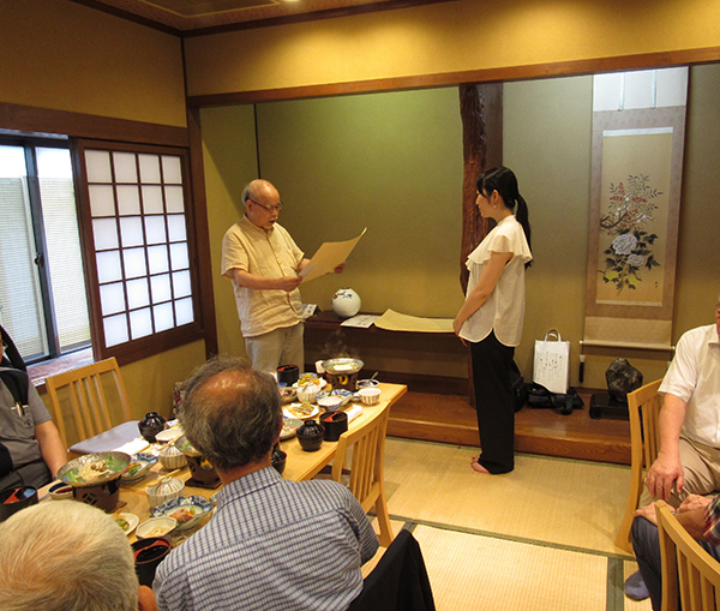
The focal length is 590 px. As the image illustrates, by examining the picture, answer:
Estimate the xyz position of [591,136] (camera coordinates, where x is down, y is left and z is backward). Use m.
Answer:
(-1.11, -1.51, -3.86)

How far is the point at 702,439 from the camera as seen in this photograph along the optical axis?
212 cm

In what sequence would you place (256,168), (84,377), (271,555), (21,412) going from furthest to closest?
(256,168) → (84,377) → (21,412) → (271,555)

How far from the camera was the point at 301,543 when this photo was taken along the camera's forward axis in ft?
3.61

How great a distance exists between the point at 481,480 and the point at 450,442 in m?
0.50

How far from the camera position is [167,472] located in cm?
190

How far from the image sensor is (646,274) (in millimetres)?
3863

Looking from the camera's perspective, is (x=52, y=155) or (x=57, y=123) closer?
(x=57, y=123)

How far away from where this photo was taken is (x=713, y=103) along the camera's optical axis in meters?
3.61

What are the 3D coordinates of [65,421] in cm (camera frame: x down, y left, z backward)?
(62, 156, -313)

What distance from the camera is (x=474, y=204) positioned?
3529mm

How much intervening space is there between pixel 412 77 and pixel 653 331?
2.27m

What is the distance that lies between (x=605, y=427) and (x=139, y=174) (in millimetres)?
3174

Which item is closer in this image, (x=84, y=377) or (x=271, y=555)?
(x=271, y=555)

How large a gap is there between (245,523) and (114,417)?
263cm

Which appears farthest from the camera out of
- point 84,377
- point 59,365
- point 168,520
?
point 59,365

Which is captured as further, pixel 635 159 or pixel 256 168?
pixel 256 168

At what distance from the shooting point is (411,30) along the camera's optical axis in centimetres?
328

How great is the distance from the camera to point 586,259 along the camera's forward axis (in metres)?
4.00

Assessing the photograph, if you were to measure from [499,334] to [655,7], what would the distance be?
173 cm

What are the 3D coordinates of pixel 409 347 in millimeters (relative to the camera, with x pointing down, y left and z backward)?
(327, -388, -4605)

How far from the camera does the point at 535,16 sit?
119 inches

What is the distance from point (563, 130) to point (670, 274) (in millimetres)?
1166
